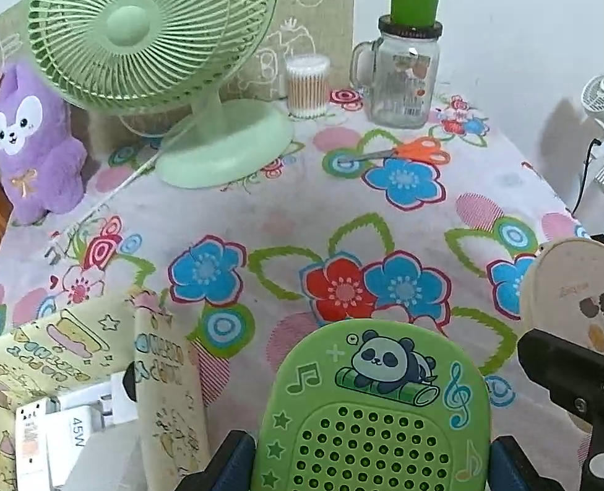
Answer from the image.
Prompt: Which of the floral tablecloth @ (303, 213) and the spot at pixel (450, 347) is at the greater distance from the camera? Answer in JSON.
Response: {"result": "floral tablecloth @ (303, 213)"}

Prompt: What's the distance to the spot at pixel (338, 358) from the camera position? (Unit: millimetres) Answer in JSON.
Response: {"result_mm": 116}

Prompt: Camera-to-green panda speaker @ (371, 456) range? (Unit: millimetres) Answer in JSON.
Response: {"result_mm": 97}

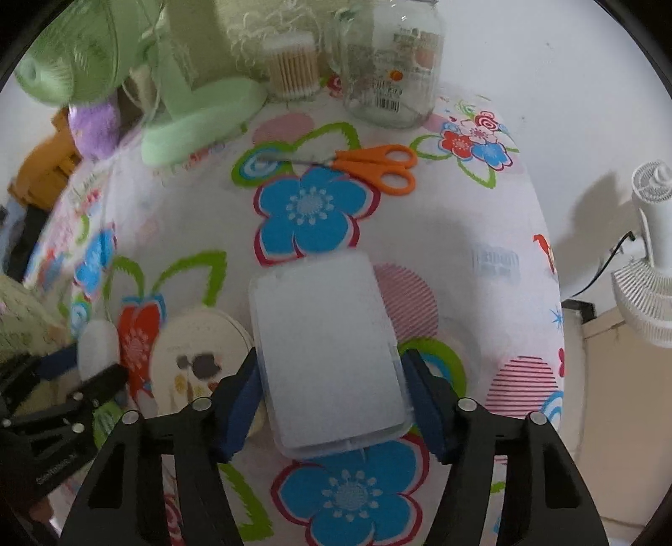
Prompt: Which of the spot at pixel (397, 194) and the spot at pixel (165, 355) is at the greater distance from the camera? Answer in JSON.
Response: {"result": "spot at pixel (397, 194)"}

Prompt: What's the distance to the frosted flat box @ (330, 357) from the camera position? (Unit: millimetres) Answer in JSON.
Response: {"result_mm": 99}

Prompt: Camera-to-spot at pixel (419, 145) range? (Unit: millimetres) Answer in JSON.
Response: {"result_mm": 180}

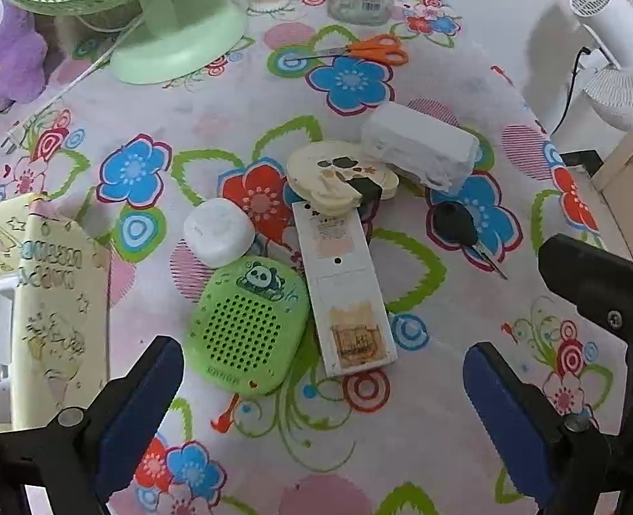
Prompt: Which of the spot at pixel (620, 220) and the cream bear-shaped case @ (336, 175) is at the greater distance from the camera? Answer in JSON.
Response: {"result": "spot at pixel (620, 220)"}

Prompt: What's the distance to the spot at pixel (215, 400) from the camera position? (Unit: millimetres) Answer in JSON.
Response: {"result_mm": 224}

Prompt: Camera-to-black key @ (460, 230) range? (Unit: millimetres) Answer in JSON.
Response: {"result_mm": 261}

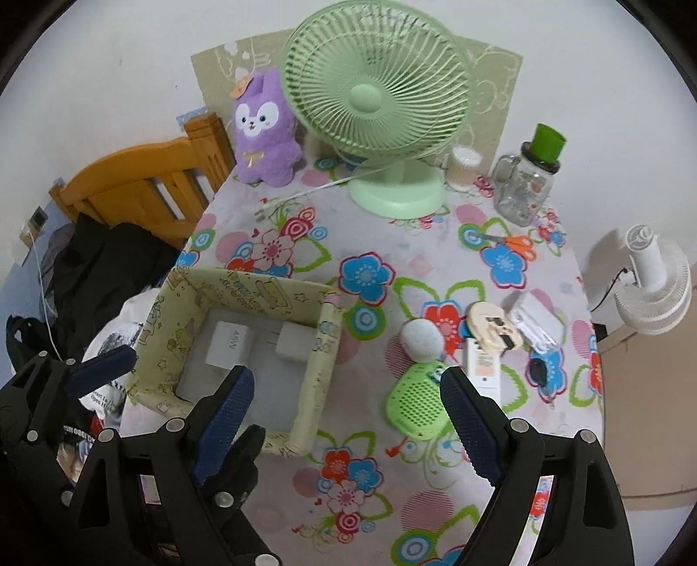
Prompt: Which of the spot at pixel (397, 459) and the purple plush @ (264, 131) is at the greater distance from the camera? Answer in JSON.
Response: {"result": "purple plush @ (264, 131)"}

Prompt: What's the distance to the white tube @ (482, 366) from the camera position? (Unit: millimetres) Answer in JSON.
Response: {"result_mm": 273}

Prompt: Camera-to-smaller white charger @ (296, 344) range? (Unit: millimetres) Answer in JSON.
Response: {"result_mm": 281}

